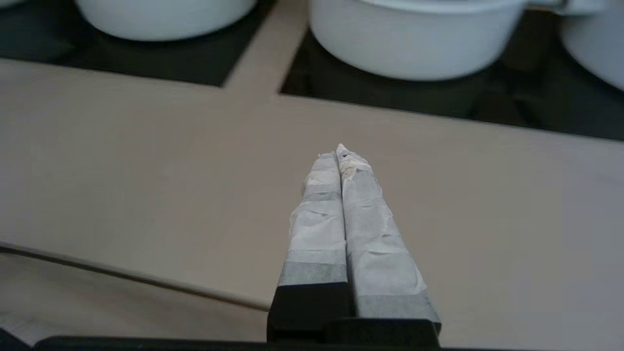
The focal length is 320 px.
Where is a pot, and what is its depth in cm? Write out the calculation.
Location: (135, 20)
Edge pixels: (87, 20), (236, 20)
Apparent span = 236 - 87 = 149 px
Physical span ≈ 23.8 cm
Distance from the camera = focal length · physical span / apparent span = 320 · 23.8 / 149 = 51.1 cm
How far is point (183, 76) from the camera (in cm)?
44.7
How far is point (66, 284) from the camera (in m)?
0.27
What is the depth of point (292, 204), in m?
0.32
